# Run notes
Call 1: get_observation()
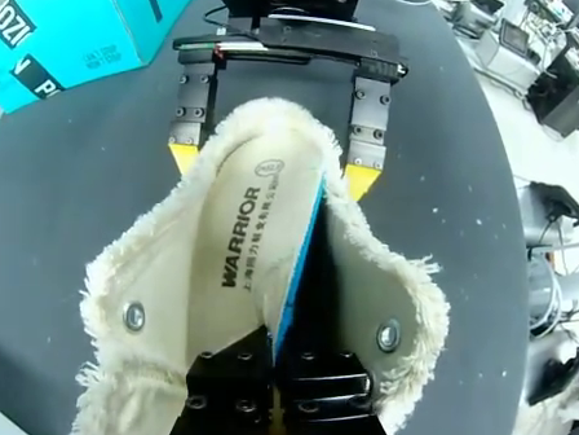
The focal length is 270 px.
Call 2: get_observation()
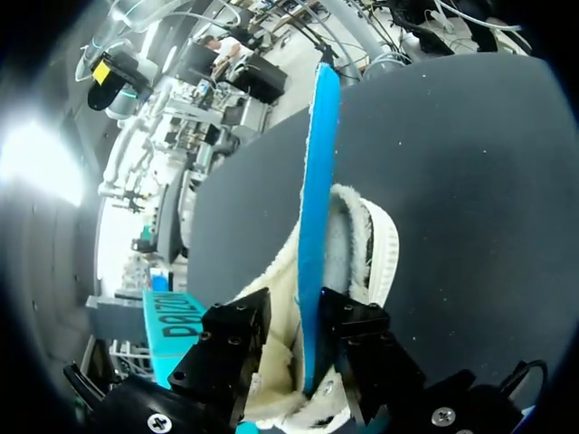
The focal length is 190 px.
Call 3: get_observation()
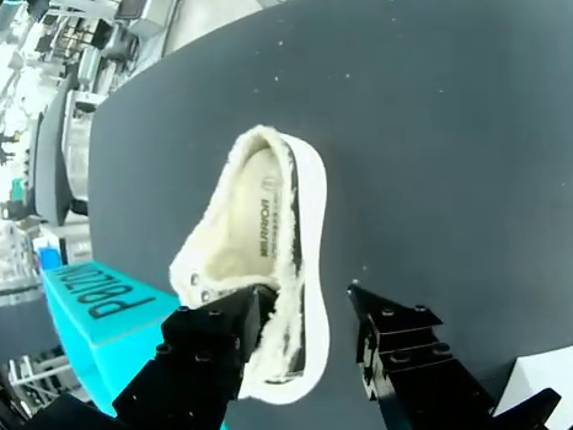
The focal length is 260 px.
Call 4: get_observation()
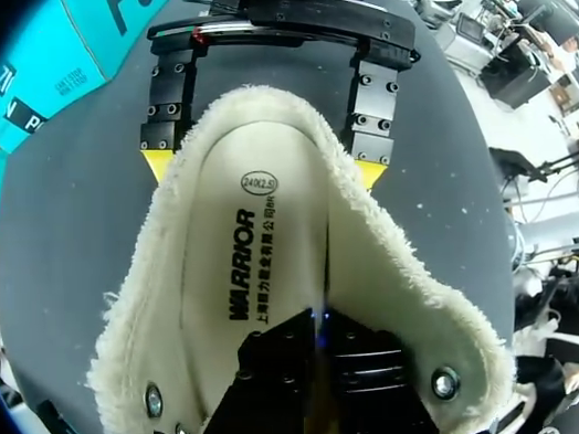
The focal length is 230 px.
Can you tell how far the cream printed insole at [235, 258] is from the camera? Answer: 101 millimeters.
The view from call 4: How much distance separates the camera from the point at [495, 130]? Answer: 1130 millimeters.
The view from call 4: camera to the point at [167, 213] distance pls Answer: 82 millimeters.
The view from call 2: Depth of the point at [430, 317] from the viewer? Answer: 105 millimeters.
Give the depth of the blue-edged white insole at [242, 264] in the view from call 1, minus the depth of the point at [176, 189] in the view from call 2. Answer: -990 millimeters.
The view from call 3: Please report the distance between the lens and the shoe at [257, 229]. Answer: 218 millimeters.
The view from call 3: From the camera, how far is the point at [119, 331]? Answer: 225 millimeters.
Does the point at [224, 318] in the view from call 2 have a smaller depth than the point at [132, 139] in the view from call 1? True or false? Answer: True.
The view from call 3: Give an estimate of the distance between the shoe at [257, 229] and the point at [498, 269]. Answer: 206 millimeters.
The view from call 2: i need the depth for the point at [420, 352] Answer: 100 millimeters.
